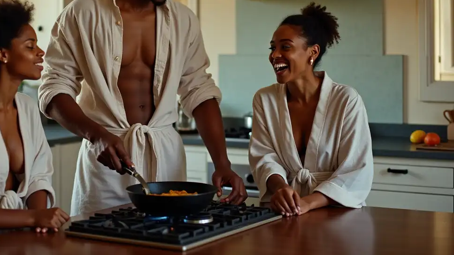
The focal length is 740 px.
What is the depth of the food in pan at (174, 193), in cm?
210.7
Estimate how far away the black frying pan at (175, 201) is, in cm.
196.1
